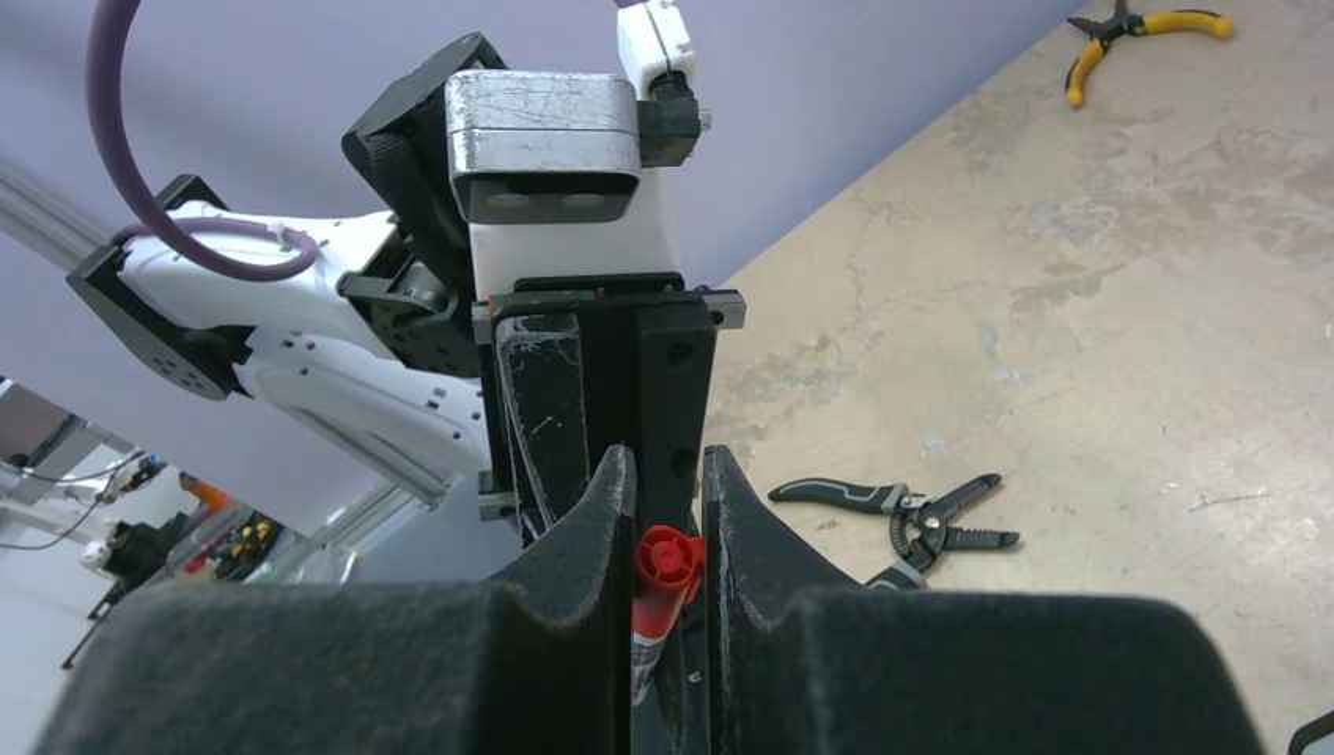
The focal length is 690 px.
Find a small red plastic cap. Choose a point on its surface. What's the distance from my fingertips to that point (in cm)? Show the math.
Where the fingertips would meet: at (670, 508), depth ≈ 14.8 cm
Small red plastic cap: at (669, 551), depth ≈ 13.4 cm
Ahead = object depth - fingertip depth = 13.4 - 14.8 = -1.4 cm
Right of the fingertips ≈ 0.0 cm
Down from the fingertips ≈ 0.6 cm
Total distance = √(ahead² + right² + down²) = √((-1.4)² + 0.0² + 0.6²) = 1.5 cm
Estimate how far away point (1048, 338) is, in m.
0.457
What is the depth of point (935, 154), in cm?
65.8
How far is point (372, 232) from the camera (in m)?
0.336
